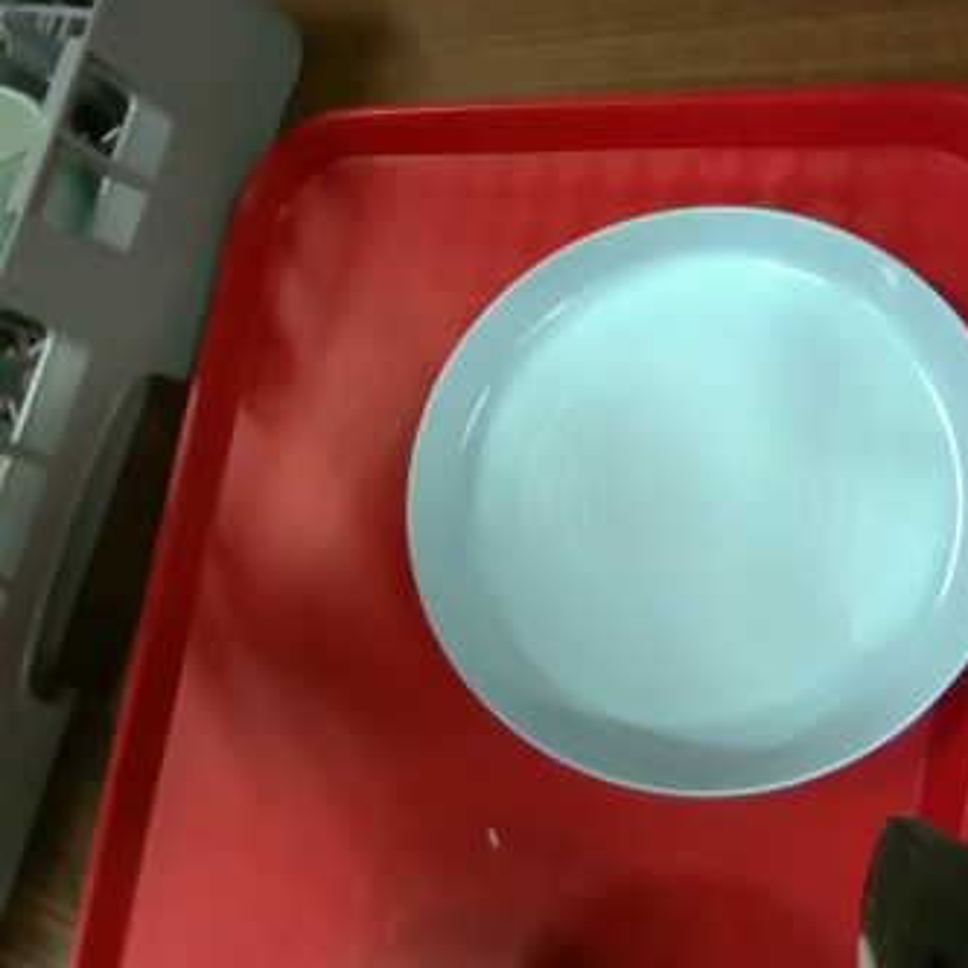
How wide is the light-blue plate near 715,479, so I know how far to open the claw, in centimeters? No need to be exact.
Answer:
19 cm.
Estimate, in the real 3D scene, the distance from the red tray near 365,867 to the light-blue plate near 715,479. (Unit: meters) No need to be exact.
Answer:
0.18 m.
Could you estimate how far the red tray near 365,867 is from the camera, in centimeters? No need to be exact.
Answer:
34 cm.
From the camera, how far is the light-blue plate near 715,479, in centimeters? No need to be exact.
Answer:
31 cm.
